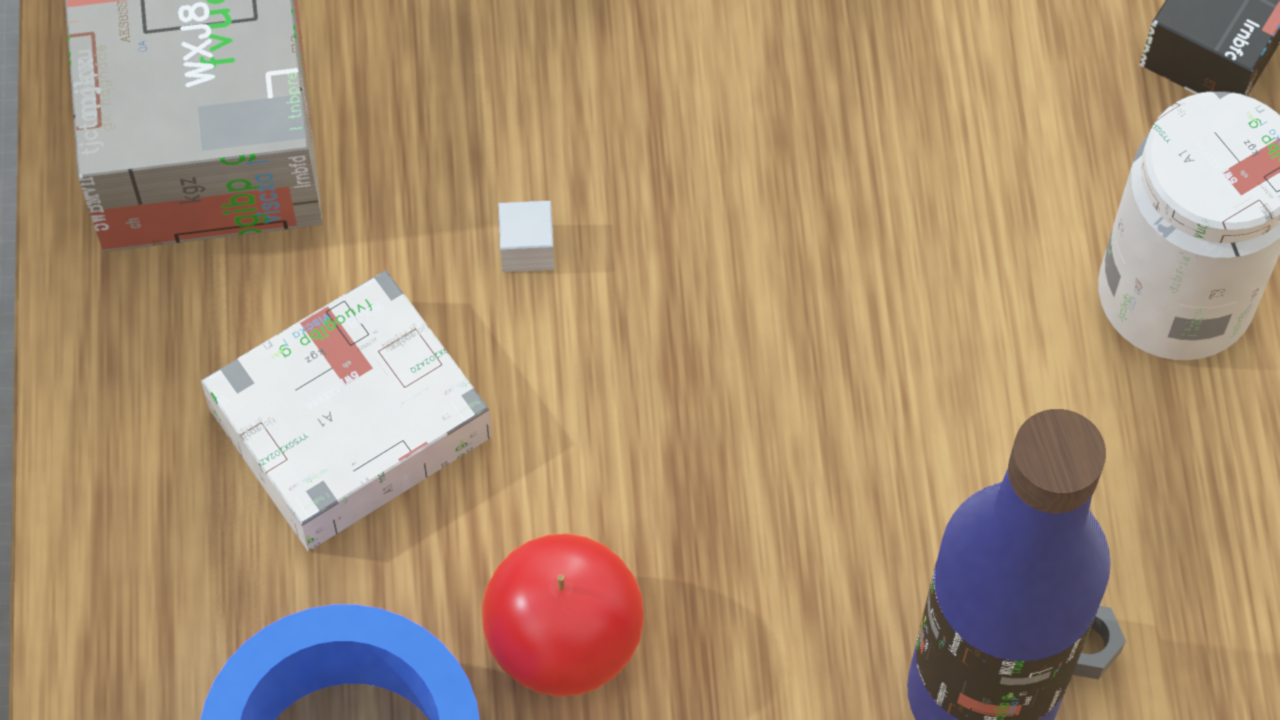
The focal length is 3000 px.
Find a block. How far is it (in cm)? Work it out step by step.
Location: (526, 236)
Edges: (524, 202), (527, 270)
Apparent size = √((527 - 524)² + (270 - 202)²) = 68 px
Physical size ≈ 2.9 cm
Depth = focal length · physical size / apparent size = 3000 · 2.9 / 68 = 127.9 cm
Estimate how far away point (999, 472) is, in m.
1.22
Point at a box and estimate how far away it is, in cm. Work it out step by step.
Location: (347, 409)
Edges: (250, 468), (443, 348)
Apparent size = √((443 - 250)² + (468 - 348)²) = 227 px
Physical size ≈ 9.1 cm
Depth = focal length · physical size / apparent size = 3000 · 9.1 / 227 = 120.3 cm
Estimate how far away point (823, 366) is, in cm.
124.3
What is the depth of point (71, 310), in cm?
125.3
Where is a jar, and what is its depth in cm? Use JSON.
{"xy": [1196, 228], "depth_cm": 114.7}
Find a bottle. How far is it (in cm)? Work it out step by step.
Location: (1016, 582)
Edges: (939, 551), (1103, 592)
Apparent size = √((1103 - 939)² + (592 - 551)²) = 169 px
Physical size ≈ 5.8 cm
Depth = focal length · physical size / apparent size = 3000 · 5.8 / 169 = 103.0 cm
